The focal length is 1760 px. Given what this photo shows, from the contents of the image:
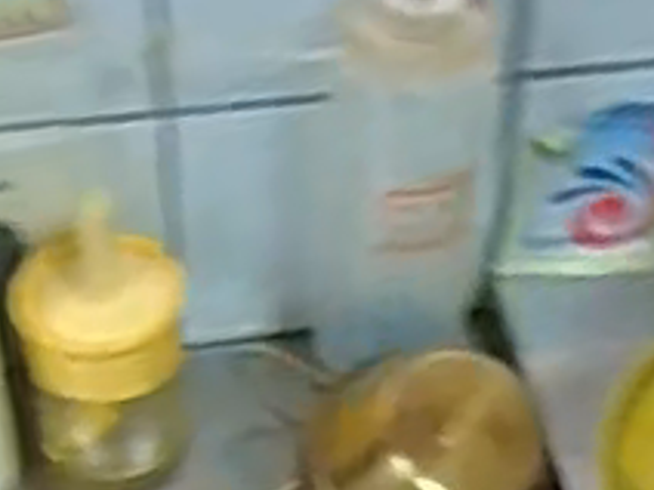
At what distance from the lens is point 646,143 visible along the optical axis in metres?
0.800

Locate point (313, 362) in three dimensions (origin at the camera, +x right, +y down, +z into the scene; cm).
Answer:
(-0.6, 5.4, 81.5)

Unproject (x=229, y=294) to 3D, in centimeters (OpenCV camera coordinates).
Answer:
(-4.6, 2.3, 83.2)

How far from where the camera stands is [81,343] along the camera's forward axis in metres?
0.732

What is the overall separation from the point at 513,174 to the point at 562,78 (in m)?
0.052

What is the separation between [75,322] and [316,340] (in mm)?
131

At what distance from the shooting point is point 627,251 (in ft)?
2.747

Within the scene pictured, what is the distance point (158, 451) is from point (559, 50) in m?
0.252

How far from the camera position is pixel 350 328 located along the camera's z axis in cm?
79.8

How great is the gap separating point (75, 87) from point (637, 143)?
25.5 centimetres

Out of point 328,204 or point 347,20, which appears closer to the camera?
point 347,20

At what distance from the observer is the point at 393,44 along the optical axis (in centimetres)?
68.0

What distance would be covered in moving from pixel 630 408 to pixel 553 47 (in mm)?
167

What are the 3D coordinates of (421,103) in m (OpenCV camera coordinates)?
(0.037, -0.056, 0.699)

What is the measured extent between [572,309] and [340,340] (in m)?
0.181

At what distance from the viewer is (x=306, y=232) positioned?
2.589 feet

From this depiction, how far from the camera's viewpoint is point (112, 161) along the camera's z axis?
76.3cm

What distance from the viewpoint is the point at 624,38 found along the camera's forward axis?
75.9 cm

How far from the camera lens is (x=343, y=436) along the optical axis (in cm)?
70.3
